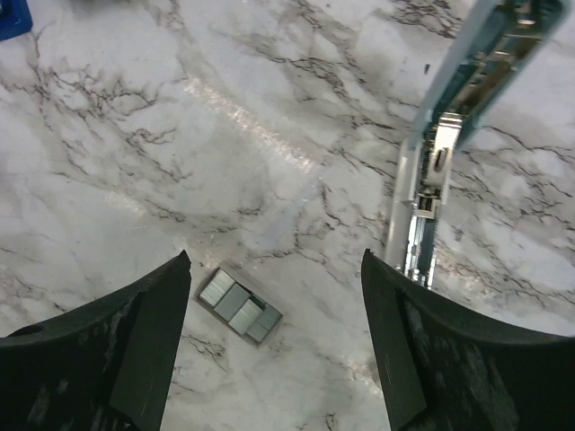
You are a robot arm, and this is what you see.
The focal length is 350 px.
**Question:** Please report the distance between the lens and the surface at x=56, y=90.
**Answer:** 24.3 centimeters.

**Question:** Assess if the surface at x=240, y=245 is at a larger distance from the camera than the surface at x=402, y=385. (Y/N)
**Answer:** Y.

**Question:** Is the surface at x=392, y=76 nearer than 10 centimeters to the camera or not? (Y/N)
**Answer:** N.

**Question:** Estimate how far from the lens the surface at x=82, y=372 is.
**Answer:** 7.2 centimeters.

